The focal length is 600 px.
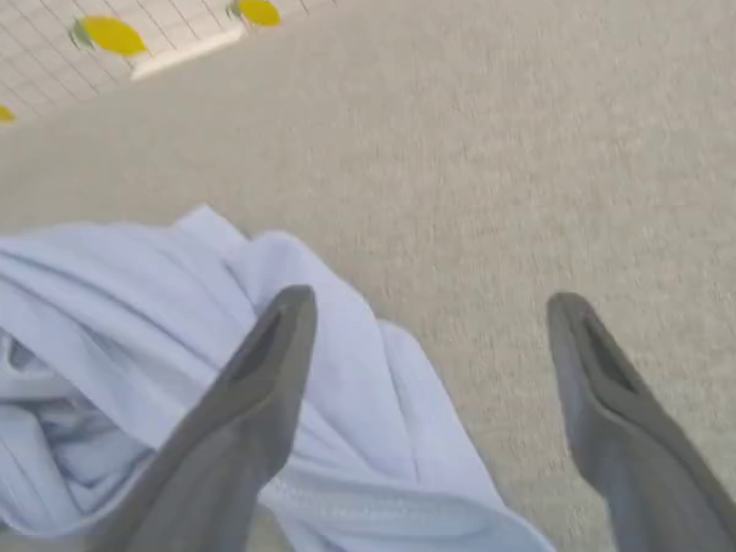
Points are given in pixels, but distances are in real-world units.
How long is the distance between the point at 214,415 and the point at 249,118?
0.313 meters

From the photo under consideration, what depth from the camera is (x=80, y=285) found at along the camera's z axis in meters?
0.235

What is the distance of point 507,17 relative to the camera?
32.4 centimetres

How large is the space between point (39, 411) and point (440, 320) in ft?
0.556

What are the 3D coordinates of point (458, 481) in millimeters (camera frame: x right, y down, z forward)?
(30, 66, 193)

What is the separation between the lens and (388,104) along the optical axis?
31.9cm

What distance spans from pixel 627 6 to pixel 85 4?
94.0 centimetres

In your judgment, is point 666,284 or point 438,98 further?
point 438,98

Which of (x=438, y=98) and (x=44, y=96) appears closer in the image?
(x=438, y=98)

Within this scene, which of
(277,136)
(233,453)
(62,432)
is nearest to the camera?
(233,453)

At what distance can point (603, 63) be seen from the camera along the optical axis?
27.3 centimetres

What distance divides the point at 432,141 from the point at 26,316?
0.612 feet

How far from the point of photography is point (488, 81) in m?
0.297

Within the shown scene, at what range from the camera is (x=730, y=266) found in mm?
198

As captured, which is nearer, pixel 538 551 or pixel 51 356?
pixel 538 551

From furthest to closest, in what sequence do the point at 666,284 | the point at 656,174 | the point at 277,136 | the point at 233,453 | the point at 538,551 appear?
the point at 277,136, the point at 656,174, the point at 666,284, the point at 538,551, the point at 233,453

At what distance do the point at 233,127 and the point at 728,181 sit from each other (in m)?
0.272

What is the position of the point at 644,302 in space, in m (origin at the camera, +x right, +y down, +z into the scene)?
(0.098, 0.009, 0.204)

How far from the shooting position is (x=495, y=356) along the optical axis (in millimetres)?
216

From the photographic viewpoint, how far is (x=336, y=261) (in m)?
0.270

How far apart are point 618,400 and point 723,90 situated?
21.4cm

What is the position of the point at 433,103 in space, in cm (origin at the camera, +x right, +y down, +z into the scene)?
(3.5, -8.9, 30.4)

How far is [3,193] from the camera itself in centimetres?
44.9
